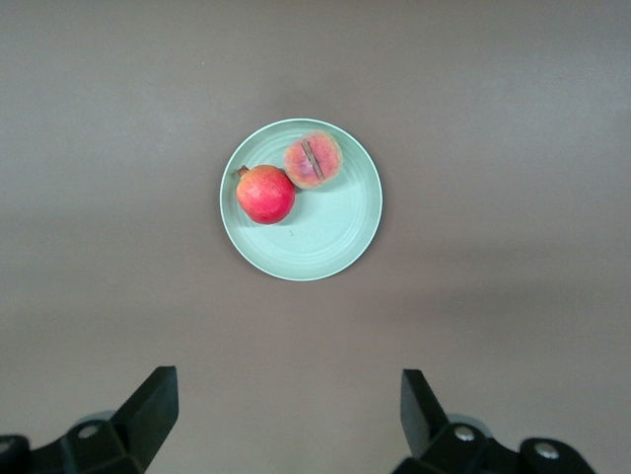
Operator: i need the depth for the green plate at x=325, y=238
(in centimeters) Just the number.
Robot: 56.2
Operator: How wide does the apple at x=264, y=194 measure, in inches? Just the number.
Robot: 2.9
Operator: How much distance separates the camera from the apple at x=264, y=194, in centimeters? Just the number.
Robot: 48.0
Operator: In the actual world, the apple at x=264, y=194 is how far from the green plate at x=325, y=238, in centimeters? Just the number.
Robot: 12.7
